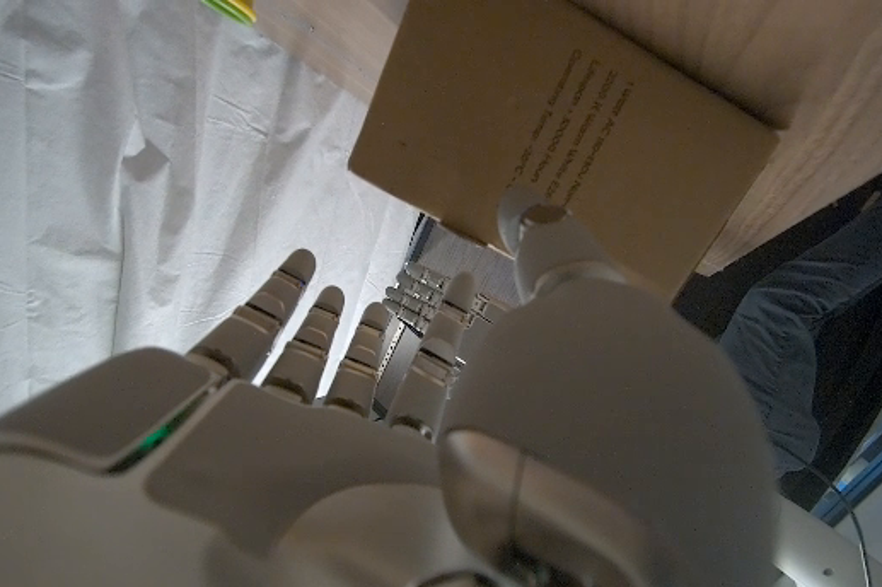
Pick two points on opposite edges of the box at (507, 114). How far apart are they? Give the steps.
Physical size ≈ 14.9 cm
Edge pixels: (392, 47), (715, 235)
Apparent size = sqrt((715 - 392)^2 + (235 - 47)^2) = 374 px
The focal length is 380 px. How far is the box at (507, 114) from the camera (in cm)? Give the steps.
Depth = focal length * physical size / apparent size = 380 * 14.9 / 374 = 15.1 cm
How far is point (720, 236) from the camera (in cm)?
36.2
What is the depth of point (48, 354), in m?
0.65
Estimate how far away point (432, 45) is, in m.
0.15
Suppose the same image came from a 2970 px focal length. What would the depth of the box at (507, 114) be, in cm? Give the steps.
Depth = focal length * physical size / apparent size = 2970 * 14.9 / 374 = 118.3 cm
